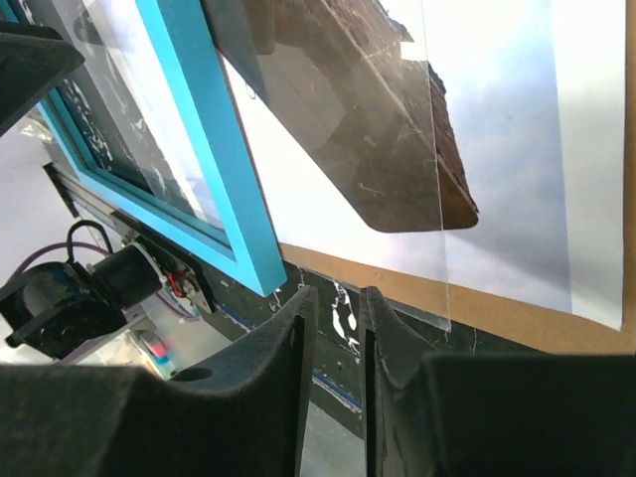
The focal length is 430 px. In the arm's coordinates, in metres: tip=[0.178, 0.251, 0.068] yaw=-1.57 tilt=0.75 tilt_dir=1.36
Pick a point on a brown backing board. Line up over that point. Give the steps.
Brown backing board: pixel (555, 332)
Going straight down, the gripper lands at: (418, 226)
Error right in the picture ≈ 0.063 m
Error up in the picture ≈ -0.018 m
Picture right, in the arm's axes = (cos(yaw), sin(yaw)) = (cos(-1.57), sin(-1.57)) = (0.001, -1.000)
Picture up, in the arm's axes = (-sin(yaw), cos(yaw)) = (1.000, 0.001)
Move = error right × picture right + error up × picture up = 0.063 × (0.001, -1.000) + (-0.018) × (1.000, 0.001) = (-0.018, -0.063) m
Goal = tip + move = (0.178, 0.251) + (-0.018, -0.063) = (0.160, 0.188) m
Length of the move = √((-0.018)² + (-0.063)²) = 0.066 m
Lined up before the move (within 0.02 m)? 0.066 ≥ 0.02, so no
